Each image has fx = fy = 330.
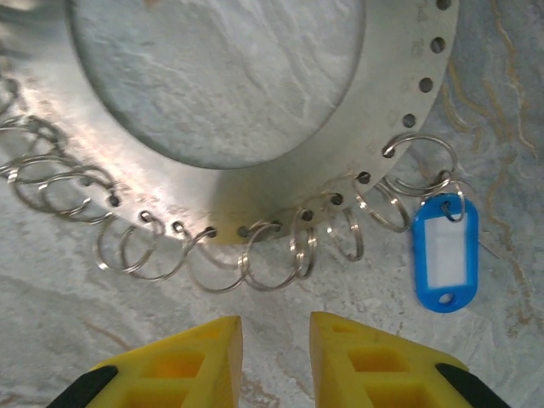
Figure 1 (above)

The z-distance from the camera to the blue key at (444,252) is 12.2 centimeters.
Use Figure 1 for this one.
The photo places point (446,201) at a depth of 11.5 centimeters.
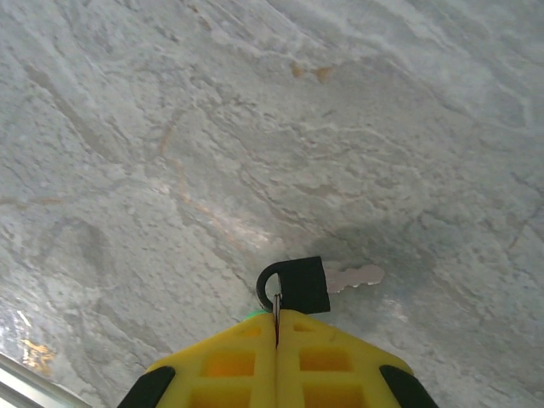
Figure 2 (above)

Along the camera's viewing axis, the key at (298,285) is 10.8 centimeters out.
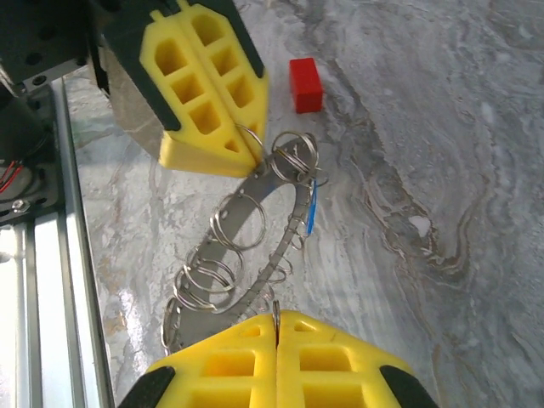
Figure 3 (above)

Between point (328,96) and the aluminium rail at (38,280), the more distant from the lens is point (328,96).
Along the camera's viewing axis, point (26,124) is 33.1 centimeters out.
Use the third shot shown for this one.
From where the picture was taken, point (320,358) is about 7.2 centimeters away.
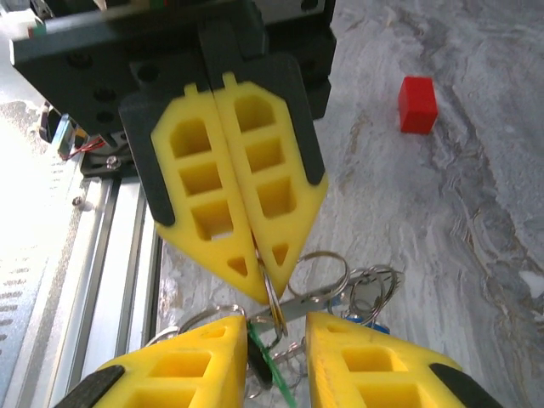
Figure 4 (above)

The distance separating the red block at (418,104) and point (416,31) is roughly 20.7 centimeters.
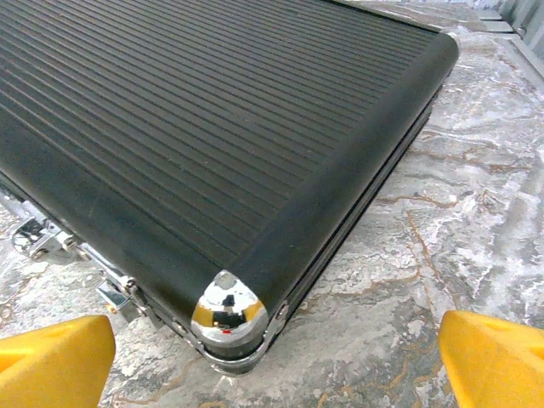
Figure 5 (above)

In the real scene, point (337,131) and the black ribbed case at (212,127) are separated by 4.9 centimeters, point to point.
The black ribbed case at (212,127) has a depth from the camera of 12.9 centimeters.
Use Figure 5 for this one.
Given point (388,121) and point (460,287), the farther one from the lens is point (460,287).
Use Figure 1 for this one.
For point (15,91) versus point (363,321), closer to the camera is point (15,91).
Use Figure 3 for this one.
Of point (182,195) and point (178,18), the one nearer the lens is point (178,18).
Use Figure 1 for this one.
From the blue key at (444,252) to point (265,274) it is 6.6 centimeters.
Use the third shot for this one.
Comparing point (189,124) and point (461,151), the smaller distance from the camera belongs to point (189,124).
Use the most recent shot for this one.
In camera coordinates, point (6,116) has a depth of 13.2 centimeters.
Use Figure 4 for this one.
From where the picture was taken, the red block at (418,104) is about 33.6 centimeters away.
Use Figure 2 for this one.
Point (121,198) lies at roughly 12.1 centimeters from the camera.
